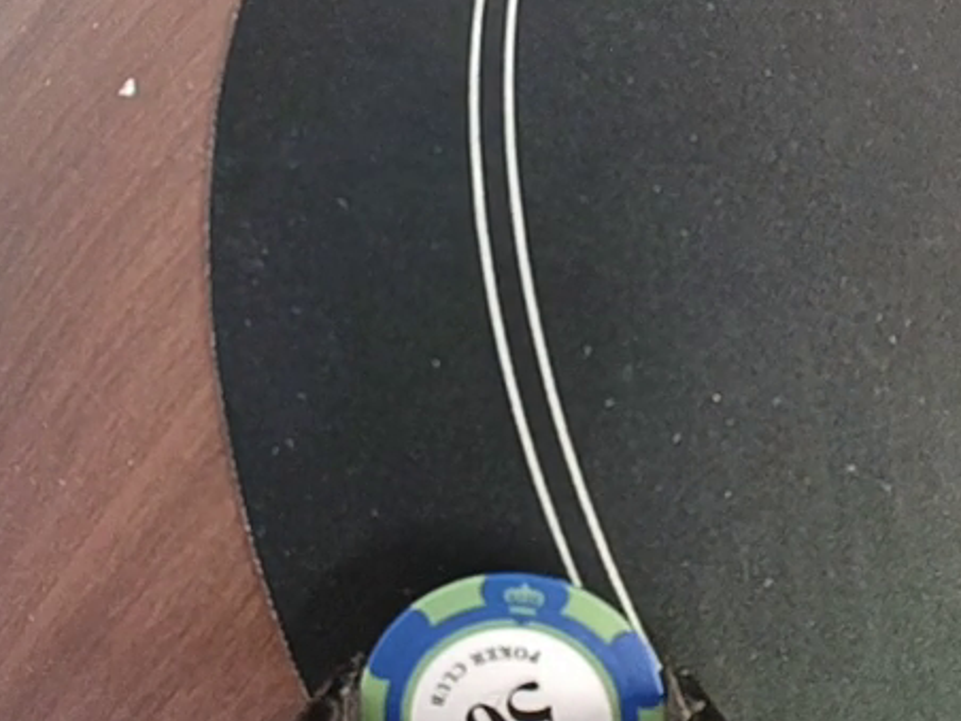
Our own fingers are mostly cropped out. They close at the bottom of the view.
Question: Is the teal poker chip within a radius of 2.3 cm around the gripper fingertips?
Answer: Yes

